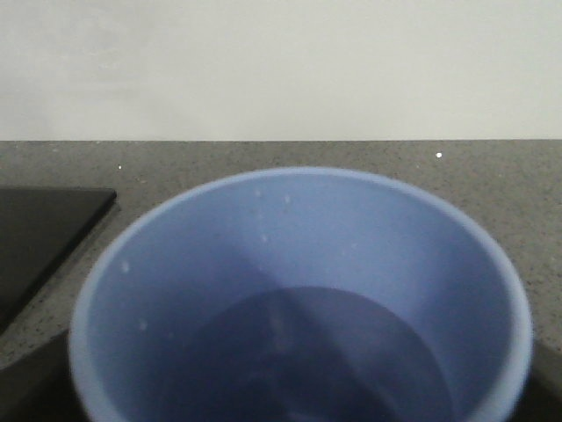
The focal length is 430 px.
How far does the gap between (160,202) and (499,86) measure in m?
0.306

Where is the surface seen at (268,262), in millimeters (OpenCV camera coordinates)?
(-4, 17, 117)

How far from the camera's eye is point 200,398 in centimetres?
10.8

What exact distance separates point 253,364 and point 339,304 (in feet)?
0.095

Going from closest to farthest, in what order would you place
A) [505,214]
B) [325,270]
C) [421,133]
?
1. [325,270]
2. [505,214]
3. [421,133]

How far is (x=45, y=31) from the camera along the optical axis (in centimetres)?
38.7

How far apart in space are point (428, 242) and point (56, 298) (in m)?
0.218

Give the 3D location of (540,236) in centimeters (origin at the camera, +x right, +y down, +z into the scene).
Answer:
(15.8, 2.2, 26.7)

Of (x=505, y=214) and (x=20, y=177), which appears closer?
(x=505, y=214)

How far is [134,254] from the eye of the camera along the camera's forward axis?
9.5cm

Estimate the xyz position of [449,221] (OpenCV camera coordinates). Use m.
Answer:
(0.035, 0.004, 0.091)

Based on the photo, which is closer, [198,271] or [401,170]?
[198,271]

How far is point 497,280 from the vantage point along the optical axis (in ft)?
0.281

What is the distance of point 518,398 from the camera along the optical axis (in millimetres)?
68

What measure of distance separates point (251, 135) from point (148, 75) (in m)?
0.109

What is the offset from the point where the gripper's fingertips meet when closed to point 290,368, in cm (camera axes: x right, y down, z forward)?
(0.1, 1.5, 0.4)

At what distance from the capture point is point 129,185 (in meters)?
0.347

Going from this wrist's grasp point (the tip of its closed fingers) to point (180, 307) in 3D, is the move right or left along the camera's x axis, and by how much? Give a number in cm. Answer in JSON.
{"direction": "left", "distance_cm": 2.6}

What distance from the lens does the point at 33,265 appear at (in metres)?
0.256

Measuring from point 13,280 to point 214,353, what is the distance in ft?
0.624

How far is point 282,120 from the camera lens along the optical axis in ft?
1.348

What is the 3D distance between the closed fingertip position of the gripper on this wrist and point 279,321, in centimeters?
0.4

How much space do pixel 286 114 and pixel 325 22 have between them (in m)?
0.087

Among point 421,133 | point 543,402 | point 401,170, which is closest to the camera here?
point 543,402

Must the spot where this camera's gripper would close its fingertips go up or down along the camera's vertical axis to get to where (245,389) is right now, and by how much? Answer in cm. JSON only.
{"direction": "down", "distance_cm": 1.9}

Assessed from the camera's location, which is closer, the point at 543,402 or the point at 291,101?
the point at 543,402

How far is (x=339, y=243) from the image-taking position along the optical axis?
0.112m
